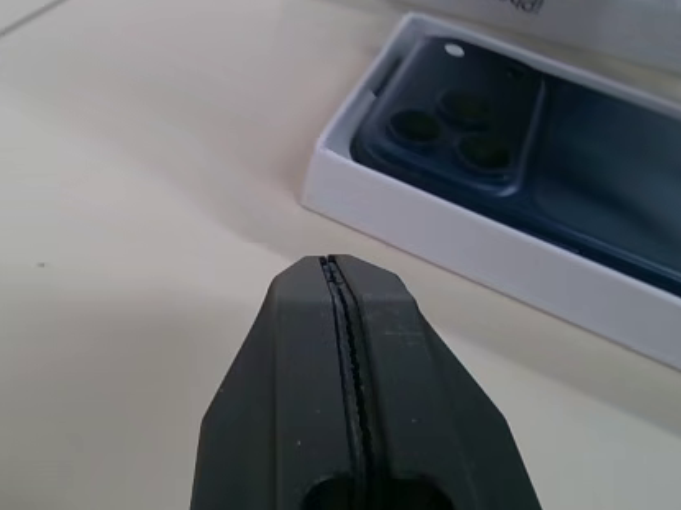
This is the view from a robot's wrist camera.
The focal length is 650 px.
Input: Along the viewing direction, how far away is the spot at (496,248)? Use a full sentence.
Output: Measured from the camera, the spot at (496,248) is 6.4 inches away.
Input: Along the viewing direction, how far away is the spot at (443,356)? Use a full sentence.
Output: Measured from the camera, the spot at (443,356) is 2.9 inches away.
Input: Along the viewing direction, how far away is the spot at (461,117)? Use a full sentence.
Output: Measured from the camera, the spot at (461,117) is 6.9 inches away.
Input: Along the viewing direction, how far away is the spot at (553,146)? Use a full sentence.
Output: Measured from the camera, the spot at (553,146) is 7.2 inches away.
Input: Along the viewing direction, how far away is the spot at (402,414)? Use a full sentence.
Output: Measured from the camera, the spot at (402,414) is 2.5 inches away.
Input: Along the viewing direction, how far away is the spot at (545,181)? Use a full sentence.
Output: Measured from the camera, the spot at (545,181) is 6.7 inches away.
